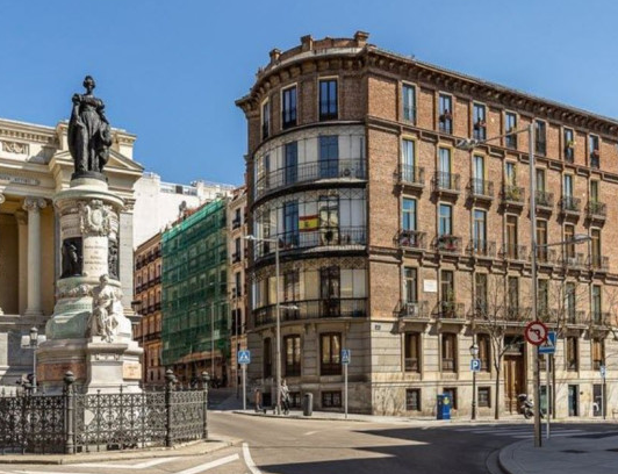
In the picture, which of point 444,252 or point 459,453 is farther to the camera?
point 444,252

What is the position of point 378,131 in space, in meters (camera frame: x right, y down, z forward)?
(3.98, -6.05, 50.55)

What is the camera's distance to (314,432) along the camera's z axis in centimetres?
2949

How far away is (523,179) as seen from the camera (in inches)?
2300

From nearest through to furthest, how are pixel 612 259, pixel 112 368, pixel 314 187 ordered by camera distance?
pixel 112 368
pixel 314 187
pixel 612 259

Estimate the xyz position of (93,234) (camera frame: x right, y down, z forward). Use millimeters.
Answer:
(-5479, -74, 22306)

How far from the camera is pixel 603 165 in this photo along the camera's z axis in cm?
6406

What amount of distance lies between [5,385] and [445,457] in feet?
127

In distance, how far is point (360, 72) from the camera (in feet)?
167

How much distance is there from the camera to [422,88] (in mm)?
53069

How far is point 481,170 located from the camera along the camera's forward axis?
56.1m

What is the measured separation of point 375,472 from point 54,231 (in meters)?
47.6

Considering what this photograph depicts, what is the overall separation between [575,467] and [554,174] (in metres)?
44.6

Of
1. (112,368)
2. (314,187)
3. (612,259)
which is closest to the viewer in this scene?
(112,368)

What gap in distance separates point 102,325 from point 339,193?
1184 inches

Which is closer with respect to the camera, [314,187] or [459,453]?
[459,453]

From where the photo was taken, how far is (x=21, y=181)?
190ft

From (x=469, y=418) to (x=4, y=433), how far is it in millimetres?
33363

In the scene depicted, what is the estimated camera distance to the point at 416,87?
52725mm

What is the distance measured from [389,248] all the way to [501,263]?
959 centimetres

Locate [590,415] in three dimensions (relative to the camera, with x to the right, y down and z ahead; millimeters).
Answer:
(18951, 11995, 58978)

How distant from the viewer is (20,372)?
54890mm
